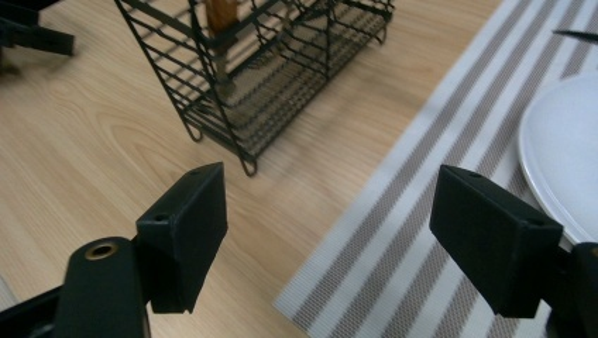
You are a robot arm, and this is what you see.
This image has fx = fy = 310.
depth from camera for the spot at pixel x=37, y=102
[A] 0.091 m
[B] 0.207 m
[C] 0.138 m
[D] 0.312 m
[D]
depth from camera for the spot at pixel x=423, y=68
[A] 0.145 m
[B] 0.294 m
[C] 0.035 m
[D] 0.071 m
[B]
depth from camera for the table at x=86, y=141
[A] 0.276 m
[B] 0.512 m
[A]
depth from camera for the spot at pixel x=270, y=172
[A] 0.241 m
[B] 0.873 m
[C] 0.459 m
[A]
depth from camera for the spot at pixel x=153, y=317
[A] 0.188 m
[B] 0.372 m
[A]
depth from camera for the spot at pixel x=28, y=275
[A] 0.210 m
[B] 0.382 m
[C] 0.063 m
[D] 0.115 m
[A]
